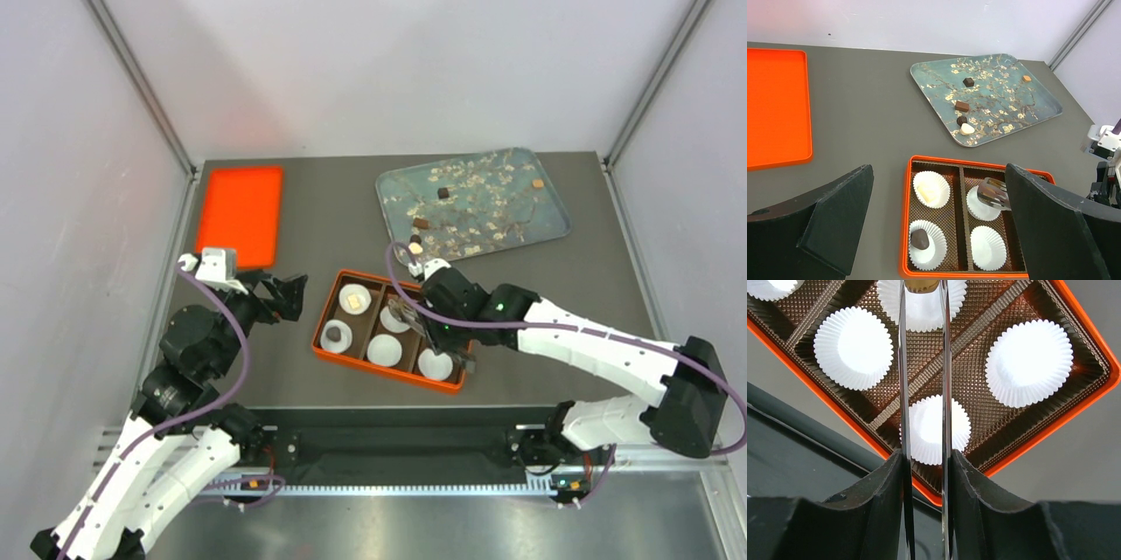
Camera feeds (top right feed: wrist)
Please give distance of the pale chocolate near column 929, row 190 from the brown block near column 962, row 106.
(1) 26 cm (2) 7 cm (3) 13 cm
1
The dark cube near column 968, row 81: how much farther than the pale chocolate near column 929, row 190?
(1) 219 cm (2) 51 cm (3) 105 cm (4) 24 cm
4
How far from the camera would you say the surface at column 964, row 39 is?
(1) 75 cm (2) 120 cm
1
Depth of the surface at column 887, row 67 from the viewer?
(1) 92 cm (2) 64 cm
2
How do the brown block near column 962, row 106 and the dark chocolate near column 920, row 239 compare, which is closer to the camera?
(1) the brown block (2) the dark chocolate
2
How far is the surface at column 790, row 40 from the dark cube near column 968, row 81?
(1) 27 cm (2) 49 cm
2
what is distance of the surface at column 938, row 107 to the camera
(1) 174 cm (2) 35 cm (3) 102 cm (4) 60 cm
4
